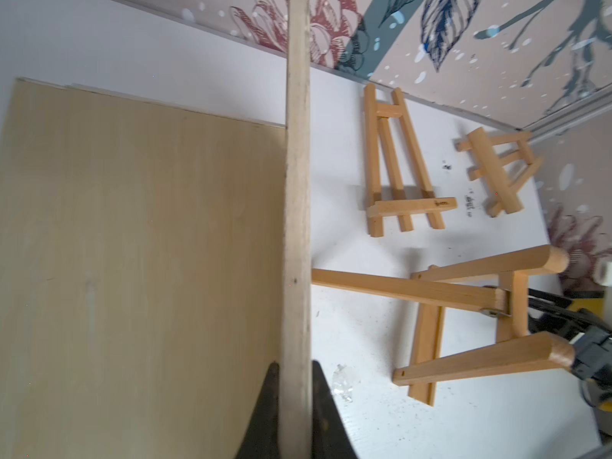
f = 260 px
What is the distance between the camera and pixel [523, 188]? 71 cm
What is the distance between the camera and pixel [383, 367]? 41 cm
What is the distance between the camera and pixel [548, 160]? 77 cm
What is the distance between the camera and pixel [10, 68]? 29 cm
What is the distance between the camera and pixel [104, 54]? 33 cm
